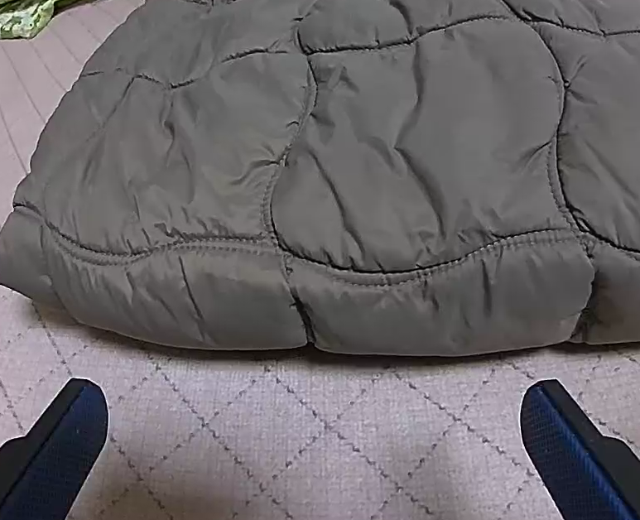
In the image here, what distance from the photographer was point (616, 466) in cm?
7.4

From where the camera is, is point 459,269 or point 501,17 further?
point 501,17

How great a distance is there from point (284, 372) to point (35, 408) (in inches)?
4.44

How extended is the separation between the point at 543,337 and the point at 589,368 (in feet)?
0.11

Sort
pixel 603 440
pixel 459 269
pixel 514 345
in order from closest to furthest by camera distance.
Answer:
pixel 603 440 → pixel 459 269 → pixel 514 345

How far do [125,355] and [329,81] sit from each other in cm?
14.5

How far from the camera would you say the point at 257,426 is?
0.18 meters

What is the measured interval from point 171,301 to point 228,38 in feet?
0.44

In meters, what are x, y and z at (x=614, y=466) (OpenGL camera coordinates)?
(0.052, -0.037, -0.074)

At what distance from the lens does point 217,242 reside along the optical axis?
16.7 centimetres

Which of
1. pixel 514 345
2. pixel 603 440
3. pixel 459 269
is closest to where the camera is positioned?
pixel 603 440

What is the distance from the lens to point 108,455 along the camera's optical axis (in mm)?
181

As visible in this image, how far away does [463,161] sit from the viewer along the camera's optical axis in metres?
0.16

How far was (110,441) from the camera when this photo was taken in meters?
0.18

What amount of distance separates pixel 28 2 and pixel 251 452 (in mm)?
739

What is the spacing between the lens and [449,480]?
16.1cm

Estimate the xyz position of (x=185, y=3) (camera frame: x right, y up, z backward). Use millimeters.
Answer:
(-86, 162, -288)

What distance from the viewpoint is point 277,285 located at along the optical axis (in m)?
0.16

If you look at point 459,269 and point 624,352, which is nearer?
point 459,269

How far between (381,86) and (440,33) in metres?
0.04

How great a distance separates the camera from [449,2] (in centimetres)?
19.7

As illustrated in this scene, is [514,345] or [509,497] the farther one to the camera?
[514,345]

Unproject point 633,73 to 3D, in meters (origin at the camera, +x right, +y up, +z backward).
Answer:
(0.122, 0.071, -0.161)
